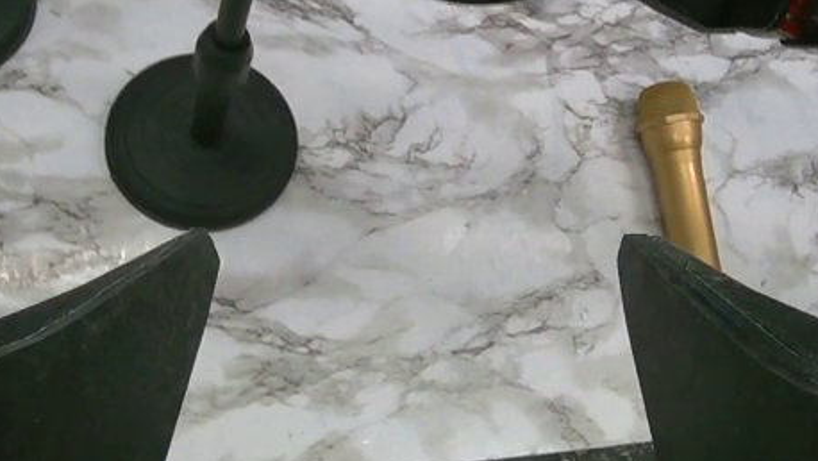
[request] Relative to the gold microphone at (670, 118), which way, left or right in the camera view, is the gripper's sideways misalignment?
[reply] left
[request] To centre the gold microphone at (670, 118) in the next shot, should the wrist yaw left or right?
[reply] right
